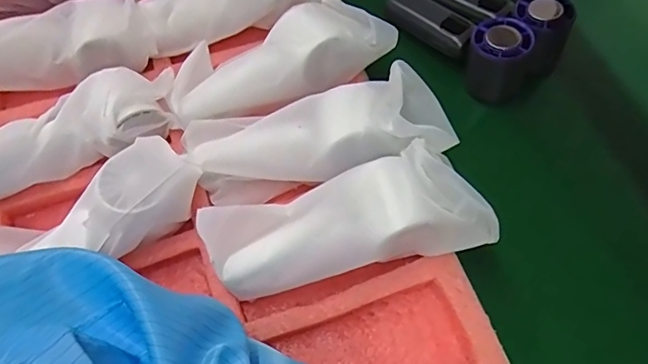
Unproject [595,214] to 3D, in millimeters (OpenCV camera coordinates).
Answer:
(228, 28, 410)

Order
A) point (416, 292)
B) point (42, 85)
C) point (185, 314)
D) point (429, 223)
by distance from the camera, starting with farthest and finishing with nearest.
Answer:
point (42, 85) → point (416, 292) → point (429, 223) → point (185, 314)

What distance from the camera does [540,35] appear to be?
42.1 cm

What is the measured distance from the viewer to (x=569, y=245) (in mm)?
405

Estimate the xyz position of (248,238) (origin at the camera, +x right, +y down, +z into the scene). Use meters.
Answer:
(-0.053, 0.039, 0.342)

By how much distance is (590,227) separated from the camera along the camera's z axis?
1.336 ft

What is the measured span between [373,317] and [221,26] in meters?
0.277

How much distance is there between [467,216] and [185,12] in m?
0.294

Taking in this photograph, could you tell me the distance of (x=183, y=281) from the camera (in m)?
0.370

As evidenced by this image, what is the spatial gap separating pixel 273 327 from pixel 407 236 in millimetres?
112

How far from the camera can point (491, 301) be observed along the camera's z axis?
0.400 m

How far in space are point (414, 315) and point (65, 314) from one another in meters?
0.228

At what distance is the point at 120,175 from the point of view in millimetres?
343

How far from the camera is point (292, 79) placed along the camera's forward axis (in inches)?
15.61

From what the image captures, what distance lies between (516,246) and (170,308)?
28.9cm

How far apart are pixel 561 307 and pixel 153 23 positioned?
0.412 meters

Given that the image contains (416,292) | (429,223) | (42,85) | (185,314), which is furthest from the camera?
(42,85)

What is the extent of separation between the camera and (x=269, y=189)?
390 millimetres

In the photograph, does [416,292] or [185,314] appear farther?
[416,292]

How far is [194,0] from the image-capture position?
16.84 inches

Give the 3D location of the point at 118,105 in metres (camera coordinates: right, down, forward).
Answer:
(-0.157, -0.058, 0.371)

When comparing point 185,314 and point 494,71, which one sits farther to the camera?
point 494,71

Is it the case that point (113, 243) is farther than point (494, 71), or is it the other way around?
point (494, 71)
